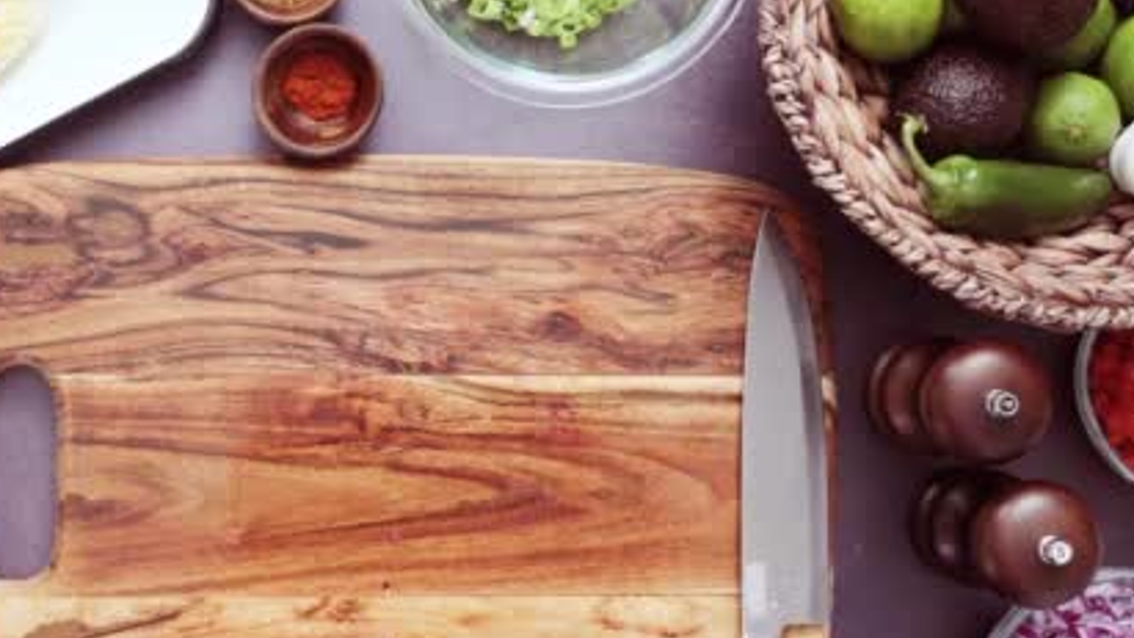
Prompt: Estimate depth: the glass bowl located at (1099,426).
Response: Maybe 1021 millimetres.

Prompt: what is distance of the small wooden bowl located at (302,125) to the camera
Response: I'd say 1013 millimetres.

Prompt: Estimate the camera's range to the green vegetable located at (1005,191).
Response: Depth: 937 millimetres.

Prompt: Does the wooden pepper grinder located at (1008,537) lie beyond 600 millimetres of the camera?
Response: yes

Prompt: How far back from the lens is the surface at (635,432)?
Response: I'd say 1007 millimetres.

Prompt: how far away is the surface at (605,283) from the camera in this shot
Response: Around 1005 millimetres.

